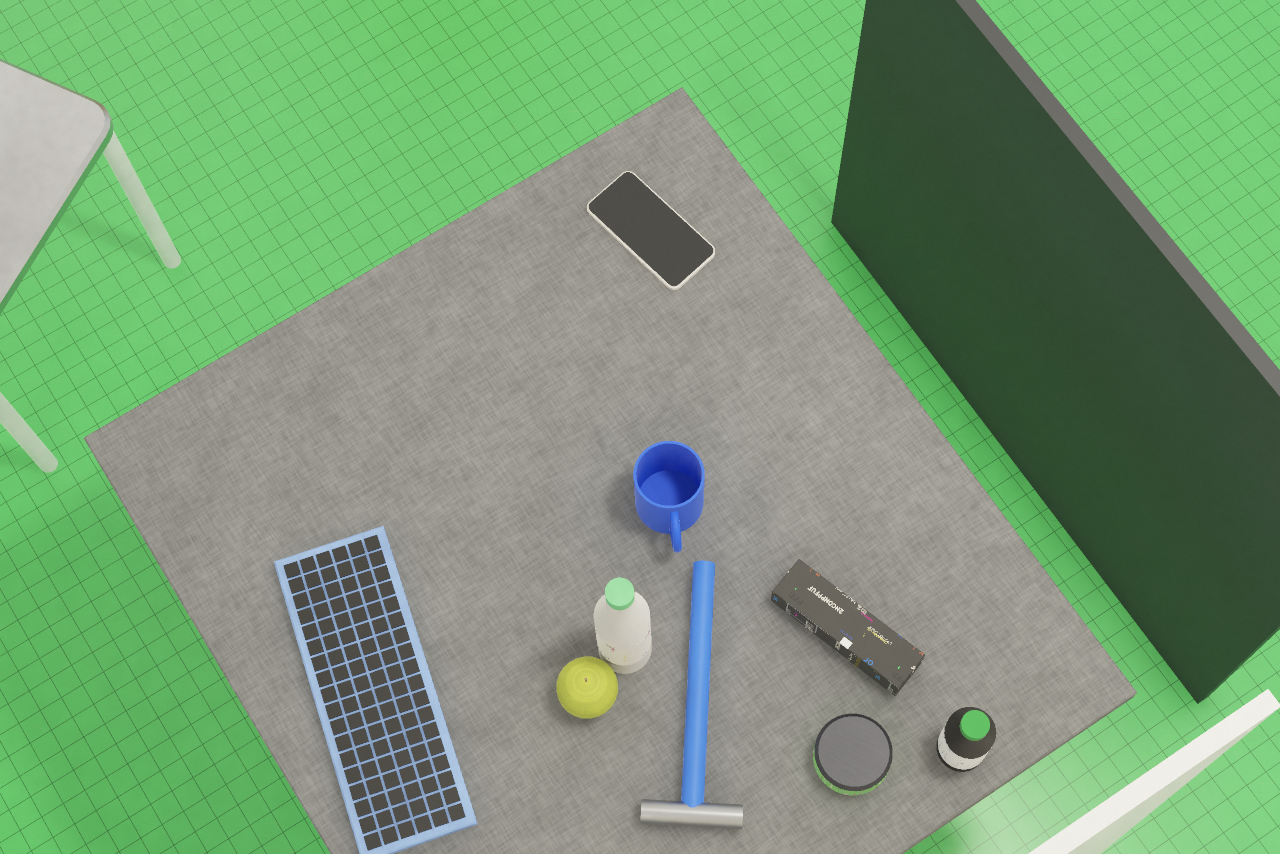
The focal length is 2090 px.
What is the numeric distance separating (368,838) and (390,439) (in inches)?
18.31

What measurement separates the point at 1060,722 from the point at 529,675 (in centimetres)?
59.0

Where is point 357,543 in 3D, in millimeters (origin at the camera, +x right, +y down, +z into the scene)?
(-321, 132, 2378)

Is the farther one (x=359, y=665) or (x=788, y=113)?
(x=788, y=113)

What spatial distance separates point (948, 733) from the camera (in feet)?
7.280

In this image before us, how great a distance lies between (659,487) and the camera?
2.408 m

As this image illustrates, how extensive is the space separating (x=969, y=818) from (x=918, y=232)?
2.777ft

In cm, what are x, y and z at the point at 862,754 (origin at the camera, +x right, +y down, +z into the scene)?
(24.1, 35.5, 226.6)

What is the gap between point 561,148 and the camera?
133.62 inches

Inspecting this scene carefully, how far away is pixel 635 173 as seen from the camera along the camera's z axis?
2.553 m

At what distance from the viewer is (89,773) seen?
120.21 inches

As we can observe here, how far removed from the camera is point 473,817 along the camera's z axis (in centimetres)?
227.1

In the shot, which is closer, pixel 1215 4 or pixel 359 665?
pixel 359 665

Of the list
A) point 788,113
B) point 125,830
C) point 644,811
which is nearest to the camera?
point 644,811

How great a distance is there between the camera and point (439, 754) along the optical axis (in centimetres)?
229.5

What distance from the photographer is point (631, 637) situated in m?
2.203

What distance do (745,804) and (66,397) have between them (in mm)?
1475

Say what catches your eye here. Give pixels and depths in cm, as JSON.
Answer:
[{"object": "bottle", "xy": [966, 739], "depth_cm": 220.0}, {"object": "phone", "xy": [651, 230], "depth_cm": 251.7}]
